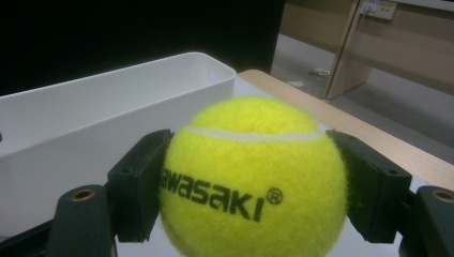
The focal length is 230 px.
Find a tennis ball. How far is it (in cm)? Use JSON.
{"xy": [253, 190], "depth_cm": 6.4}
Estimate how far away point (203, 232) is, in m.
0.067
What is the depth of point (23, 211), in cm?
20.0
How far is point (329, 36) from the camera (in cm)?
156.4
